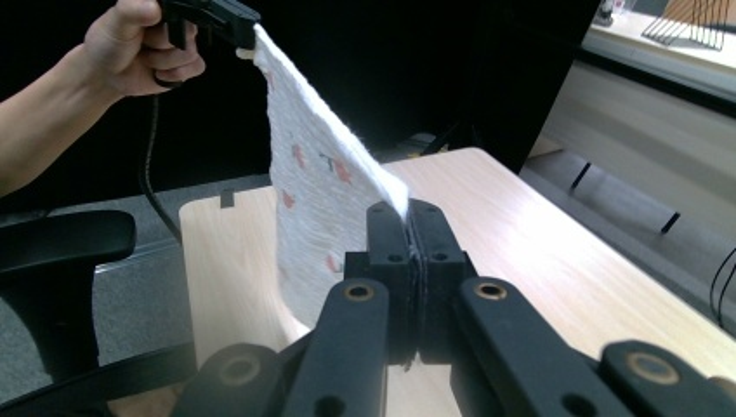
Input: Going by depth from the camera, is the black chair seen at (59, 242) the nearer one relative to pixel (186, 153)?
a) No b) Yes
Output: b
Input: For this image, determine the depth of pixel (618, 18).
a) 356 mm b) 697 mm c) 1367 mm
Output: c
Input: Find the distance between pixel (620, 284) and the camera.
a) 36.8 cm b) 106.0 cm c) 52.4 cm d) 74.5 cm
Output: c
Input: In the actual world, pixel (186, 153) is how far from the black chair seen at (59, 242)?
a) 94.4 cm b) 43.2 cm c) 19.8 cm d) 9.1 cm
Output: a
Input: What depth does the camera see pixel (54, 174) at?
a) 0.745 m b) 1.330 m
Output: b
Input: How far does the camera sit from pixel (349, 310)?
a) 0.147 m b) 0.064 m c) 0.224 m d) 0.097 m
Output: b
